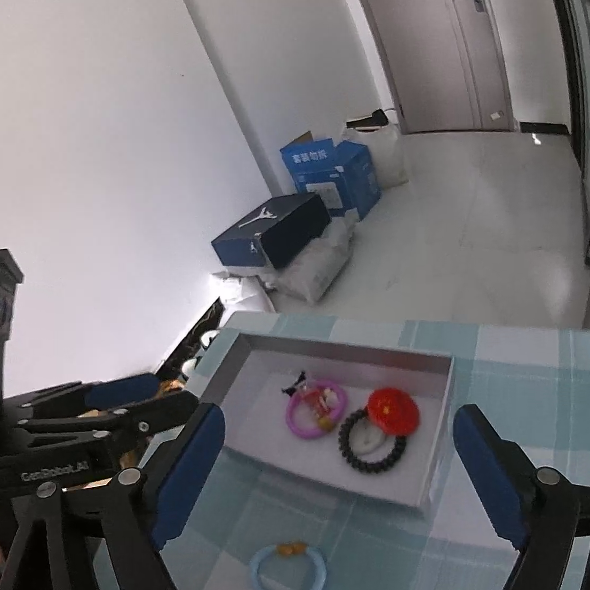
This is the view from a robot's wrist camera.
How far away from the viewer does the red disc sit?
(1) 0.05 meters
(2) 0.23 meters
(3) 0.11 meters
2
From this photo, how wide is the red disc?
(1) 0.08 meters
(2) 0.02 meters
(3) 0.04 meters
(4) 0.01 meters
3
